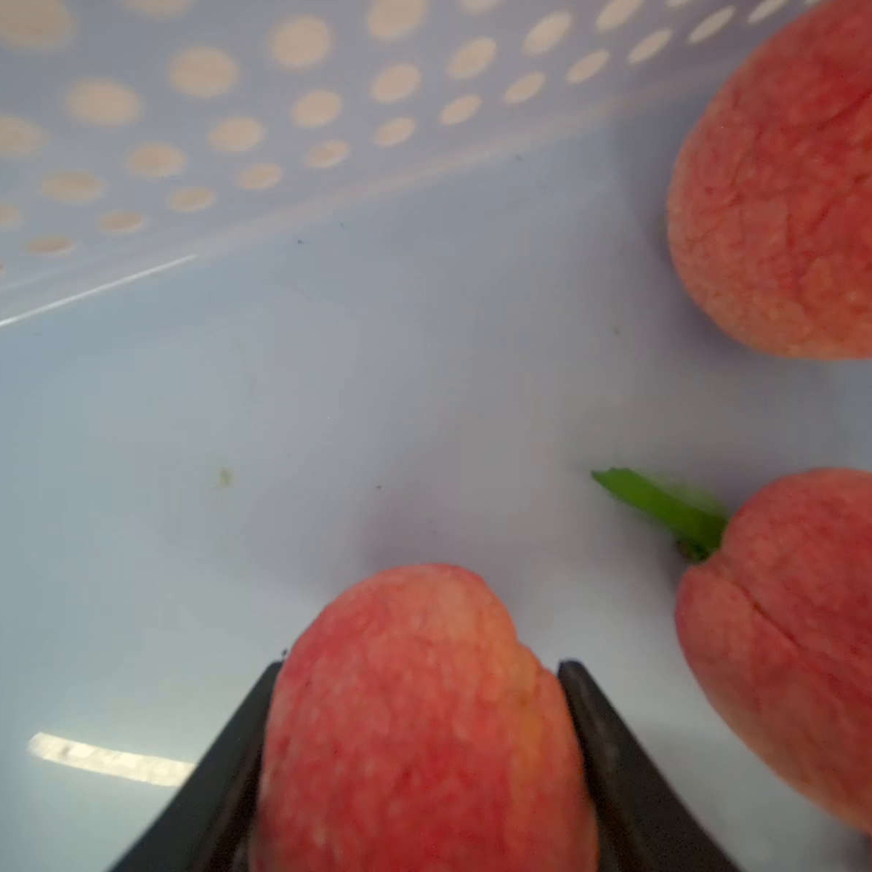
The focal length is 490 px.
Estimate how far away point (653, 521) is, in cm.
12.2
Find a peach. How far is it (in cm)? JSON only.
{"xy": [420, 746], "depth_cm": 6.6}
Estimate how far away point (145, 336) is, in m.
0.111
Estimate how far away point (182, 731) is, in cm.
11.6
